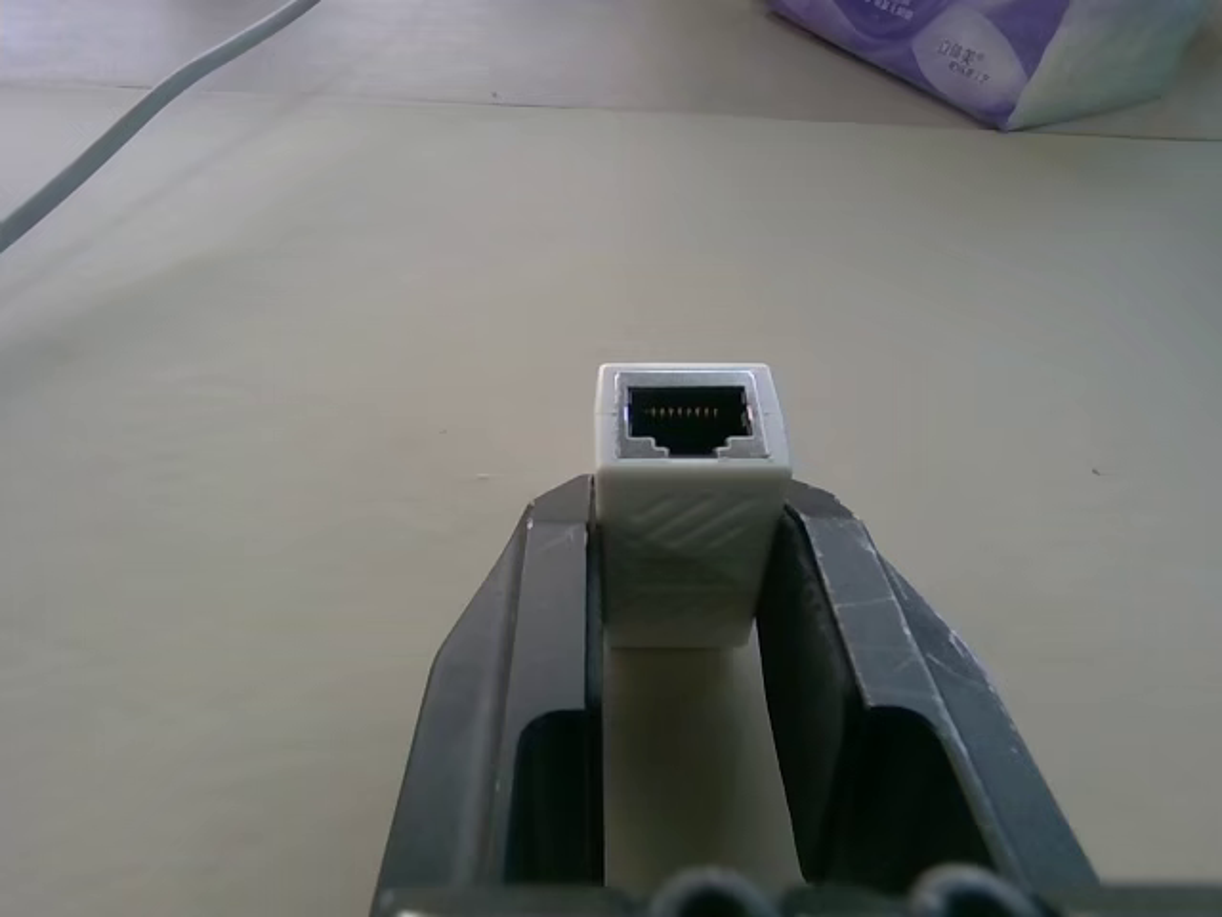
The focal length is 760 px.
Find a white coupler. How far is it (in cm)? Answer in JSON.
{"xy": [688, 501], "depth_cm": 8.1}
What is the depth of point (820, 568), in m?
0.073
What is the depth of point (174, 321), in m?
0.138
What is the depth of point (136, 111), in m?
0.193
